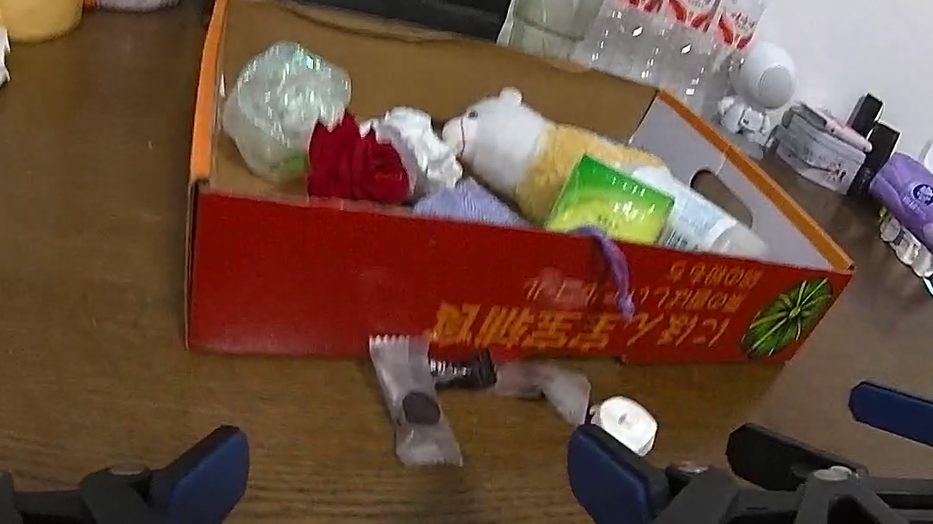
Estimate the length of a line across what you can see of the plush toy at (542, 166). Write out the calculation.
Actual size ~ 5.3 cm
Opposite edges: (521, 211), (562, 125)
Size in the image = sqrt((562 - 521)**2 + (211 - 125)**2) = 95 px
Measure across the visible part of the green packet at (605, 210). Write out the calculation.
Actual size ~ 5.0 cm
Opposite edges: (562, 189), (658, 236)
Size in the image = sqrt((658 - 562)**2 + (236 - 189)**2) = 107 px
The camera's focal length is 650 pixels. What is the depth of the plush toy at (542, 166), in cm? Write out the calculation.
Distance from the camera = focal length * actual size / size in the image = 650 * 5.3 / 95 = 36.3 cm
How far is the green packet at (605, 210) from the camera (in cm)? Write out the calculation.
Distance from the camera = focal length * actual size / size in the image = 650 * 5.0 / 107 = 30.4 cm
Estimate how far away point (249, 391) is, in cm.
21.8
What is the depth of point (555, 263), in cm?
22.8
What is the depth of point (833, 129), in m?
0.665
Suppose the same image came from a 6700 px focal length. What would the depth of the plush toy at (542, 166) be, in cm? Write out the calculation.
Distance from the camera = focal length * actual size / size in the image = 6700 * 5.3 / 95 = 373.8 cm
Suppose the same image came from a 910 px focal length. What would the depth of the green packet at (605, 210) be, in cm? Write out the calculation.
Distance from the camera = focal length * actual size / size in the image = 910 * 5.0 / 107 = 42.5 cm
